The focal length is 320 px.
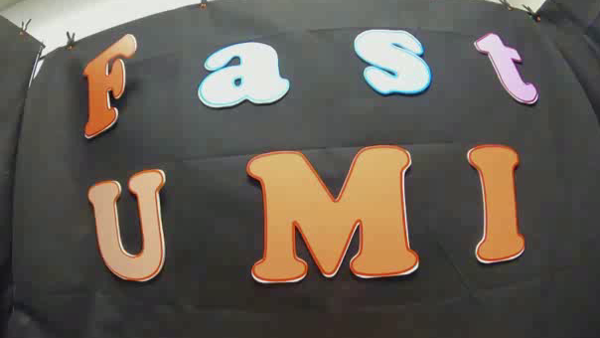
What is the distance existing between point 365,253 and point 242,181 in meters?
0.338

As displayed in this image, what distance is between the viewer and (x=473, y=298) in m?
0.615

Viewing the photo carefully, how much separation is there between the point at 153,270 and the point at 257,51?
73.3 centimetres

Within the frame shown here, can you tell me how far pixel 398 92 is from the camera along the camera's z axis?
2.545ft

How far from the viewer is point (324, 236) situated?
69.2 centimetres

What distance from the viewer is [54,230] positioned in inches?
28.45

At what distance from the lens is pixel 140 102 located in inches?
32.44

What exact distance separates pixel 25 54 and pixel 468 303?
5.634 feet

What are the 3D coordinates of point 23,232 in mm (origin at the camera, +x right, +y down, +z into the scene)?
(-874, 200, 712)

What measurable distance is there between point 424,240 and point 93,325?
91.1 centimetres

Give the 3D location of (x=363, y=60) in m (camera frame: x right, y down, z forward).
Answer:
(0.183, -0.334, 0.811)

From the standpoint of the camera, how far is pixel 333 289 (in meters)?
0.663

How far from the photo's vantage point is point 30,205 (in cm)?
74.0

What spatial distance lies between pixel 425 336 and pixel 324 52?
2.785 ft

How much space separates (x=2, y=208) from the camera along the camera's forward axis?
2.181ft

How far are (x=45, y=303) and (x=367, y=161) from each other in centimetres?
103.5

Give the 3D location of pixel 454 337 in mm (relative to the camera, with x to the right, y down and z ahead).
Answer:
(407, 423, 605)

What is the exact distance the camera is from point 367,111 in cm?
76.9
